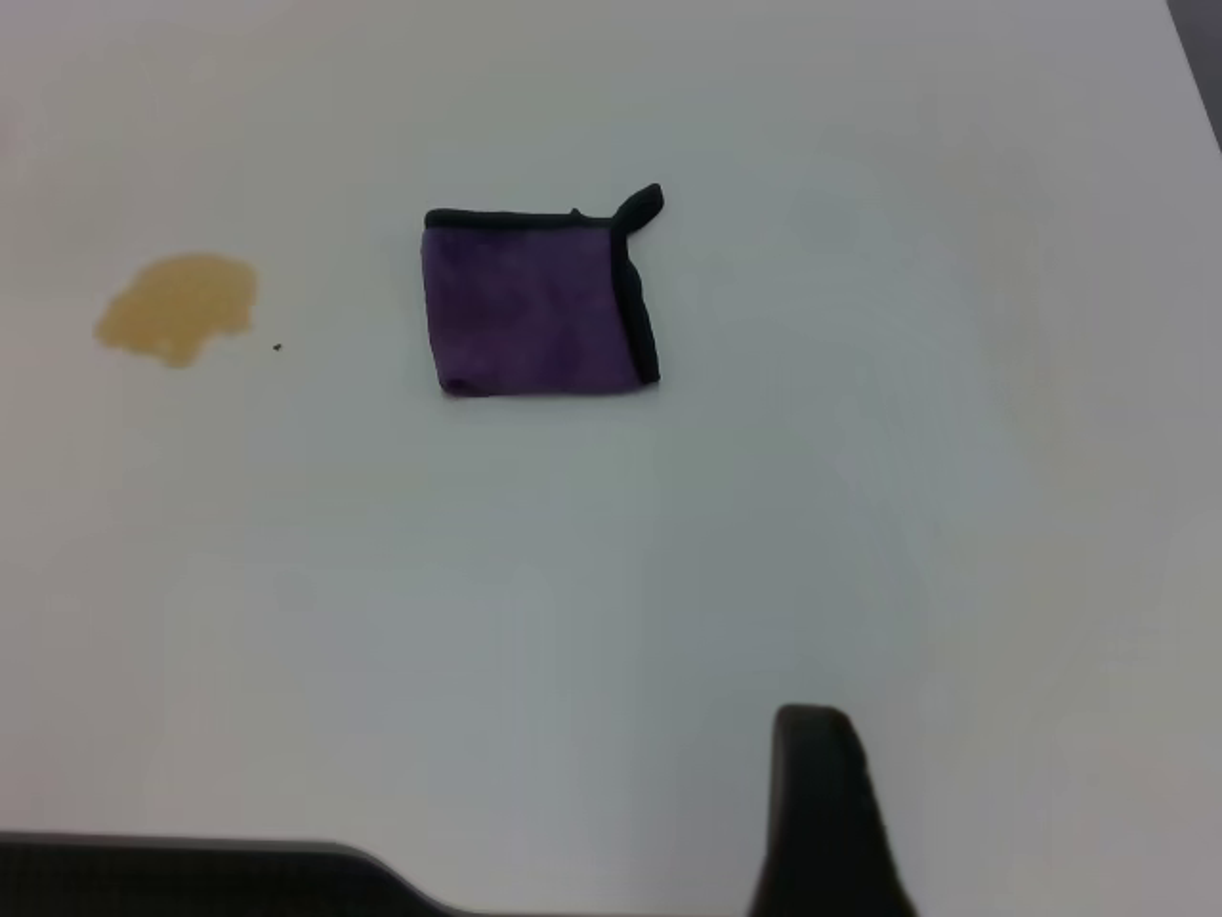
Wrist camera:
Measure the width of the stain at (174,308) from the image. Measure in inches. approximately 3 inches
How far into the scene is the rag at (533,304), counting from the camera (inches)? approximately 23 inches
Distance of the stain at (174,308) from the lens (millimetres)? approximately 605 millimetres
